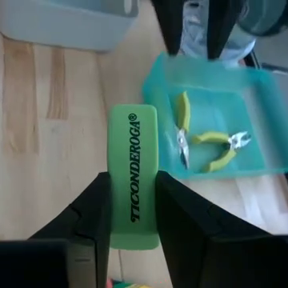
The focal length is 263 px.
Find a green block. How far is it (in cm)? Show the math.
Location: (133, 188)
Opposite edges: (132, 104), (134, 249)
Size in pixels = sqrt((134 - 132)^2 + (249 - 104)^2) = 145 px
Physical size: about 5.9 cm
Depth = focal length * physical size / size in pixels = 263 * 5.9 / 145 = 10.7 cm
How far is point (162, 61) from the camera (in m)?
0.380
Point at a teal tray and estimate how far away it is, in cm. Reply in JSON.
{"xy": [273, 120], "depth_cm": 47.1}
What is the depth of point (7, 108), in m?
0.333
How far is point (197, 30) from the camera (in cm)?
48.1
